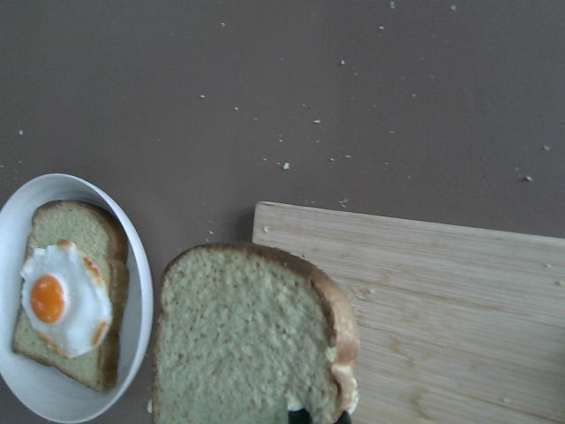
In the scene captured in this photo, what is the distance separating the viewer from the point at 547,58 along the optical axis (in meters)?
0.218

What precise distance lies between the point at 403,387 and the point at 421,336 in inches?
1.19

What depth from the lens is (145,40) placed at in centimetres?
33.9

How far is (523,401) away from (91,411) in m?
0.301

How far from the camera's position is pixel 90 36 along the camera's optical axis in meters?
0.367

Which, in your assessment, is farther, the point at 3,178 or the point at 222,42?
the point at 3,178

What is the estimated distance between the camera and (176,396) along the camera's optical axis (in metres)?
0.149

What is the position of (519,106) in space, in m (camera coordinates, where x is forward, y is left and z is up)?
(0.223, -0.129, 0.057)

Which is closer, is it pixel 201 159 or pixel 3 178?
pixel 201 159

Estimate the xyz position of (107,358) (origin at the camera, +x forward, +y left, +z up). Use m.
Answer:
(0.323, 0.140, -0.117)

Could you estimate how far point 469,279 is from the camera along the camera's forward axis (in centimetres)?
21.5

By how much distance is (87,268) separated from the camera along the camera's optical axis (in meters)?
0.318

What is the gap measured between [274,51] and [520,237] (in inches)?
7.70

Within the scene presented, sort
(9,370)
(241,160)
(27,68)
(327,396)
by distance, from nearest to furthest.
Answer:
(327,396) < (241,160) < (9,370) < (27,68)

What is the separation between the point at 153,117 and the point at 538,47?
269 millimetres

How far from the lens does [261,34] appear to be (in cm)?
29.3

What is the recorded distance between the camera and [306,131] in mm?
275

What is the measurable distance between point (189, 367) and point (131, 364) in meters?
0.190

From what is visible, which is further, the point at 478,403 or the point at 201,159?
the point at 201,159

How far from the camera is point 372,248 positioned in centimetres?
23.6

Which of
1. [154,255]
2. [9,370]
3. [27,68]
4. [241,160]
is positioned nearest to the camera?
[241,160]

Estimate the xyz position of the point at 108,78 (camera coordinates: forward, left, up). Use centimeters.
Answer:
(35.5, 15.3, 11.5)

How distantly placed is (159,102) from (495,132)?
24.6cm
